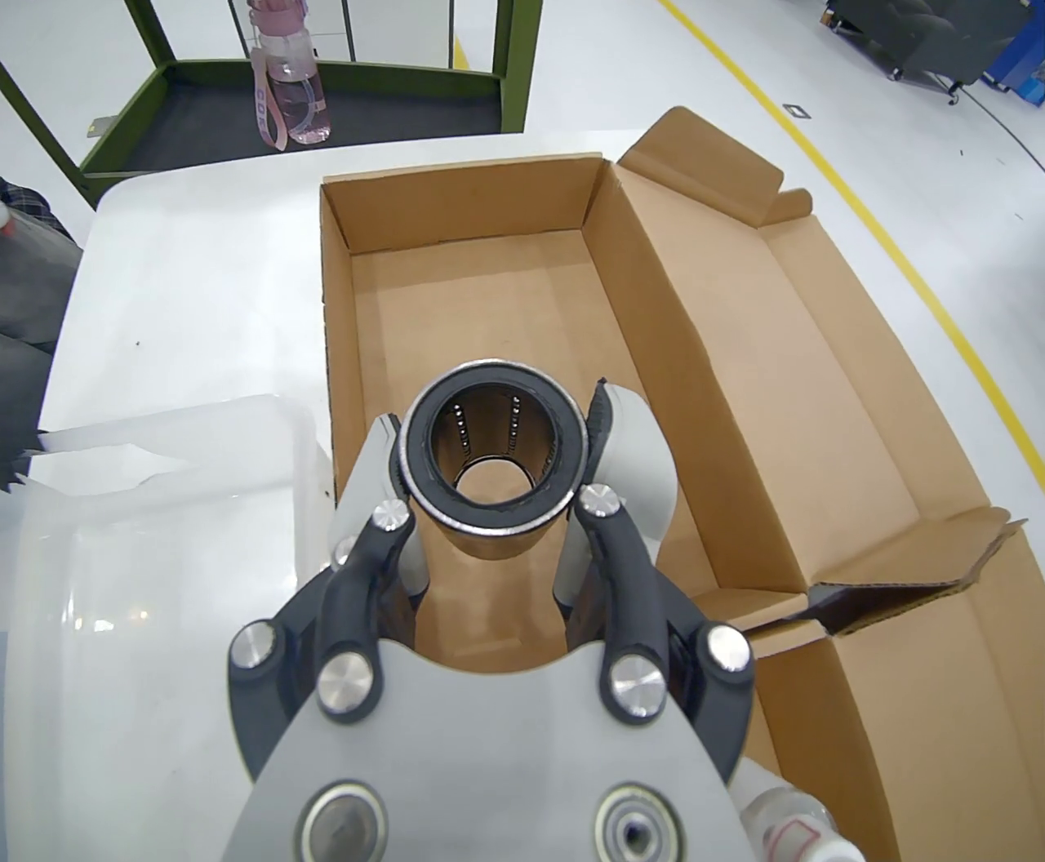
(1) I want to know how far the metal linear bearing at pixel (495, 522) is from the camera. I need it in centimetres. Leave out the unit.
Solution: 9.9
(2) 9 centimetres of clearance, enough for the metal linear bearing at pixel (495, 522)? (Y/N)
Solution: Y
